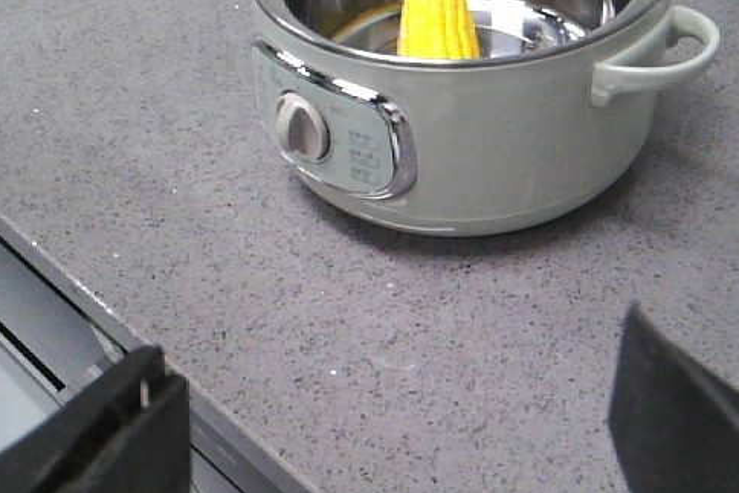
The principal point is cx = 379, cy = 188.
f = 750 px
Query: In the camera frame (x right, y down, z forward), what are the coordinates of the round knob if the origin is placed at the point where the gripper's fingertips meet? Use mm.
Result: (-45, -64, 286)
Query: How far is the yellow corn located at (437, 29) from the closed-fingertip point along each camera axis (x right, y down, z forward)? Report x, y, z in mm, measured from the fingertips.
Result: (31, -127, 333)
